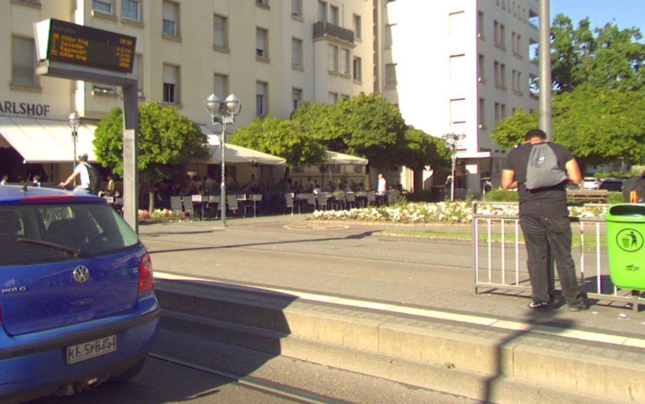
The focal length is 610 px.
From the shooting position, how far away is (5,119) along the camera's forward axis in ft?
73.8

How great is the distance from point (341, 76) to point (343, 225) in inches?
1038

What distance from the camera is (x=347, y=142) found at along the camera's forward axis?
34415 mm

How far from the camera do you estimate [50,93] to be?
80.4 feet

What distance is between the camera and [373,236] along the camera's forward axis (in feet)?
50.8

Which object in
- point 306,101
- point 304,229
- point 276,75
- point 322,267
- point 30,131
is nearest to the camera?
point 322,267

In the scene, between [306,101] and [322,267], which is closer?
[322,267]

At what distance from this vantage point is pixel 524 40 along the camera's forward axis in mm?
58488

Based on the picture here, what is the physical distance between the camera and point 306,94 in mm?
41671

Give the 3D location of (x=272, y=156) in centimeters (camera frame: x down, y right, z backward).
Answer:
(-212, -240, -2889)

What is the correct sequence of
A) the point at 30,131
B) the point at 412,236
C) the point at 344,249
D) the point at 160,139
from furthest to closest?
the point at 30,131 > the point at 160,139 > the point at 412,236 > the point at 344,249

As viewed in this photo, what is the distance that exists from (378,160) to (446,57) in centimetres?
1542

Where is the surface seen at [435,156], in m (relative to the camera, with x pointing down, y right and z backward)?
(-2.68, 6.61, -37.61)

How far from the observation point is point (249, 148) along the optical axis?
27729 mm

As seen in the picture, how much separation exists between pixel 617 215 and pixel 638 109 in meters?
29.6

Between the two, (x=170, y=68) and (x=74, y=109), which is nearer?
(x=74, y=109)

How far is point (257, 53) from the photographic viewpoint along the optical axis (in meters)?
38.0

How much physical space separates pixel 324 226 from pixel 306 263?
9366 millimetres

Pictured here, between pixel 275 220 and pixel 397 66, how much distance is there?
103 feet

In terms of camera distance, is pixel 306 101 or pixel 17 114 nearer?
pixel 17 114

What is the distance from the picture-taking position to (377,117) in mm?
33566

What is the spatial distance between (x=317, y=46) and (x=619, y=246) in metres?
38.1

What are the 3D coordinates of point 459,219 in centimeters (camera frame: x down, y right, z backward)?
(47, 380, -1815)
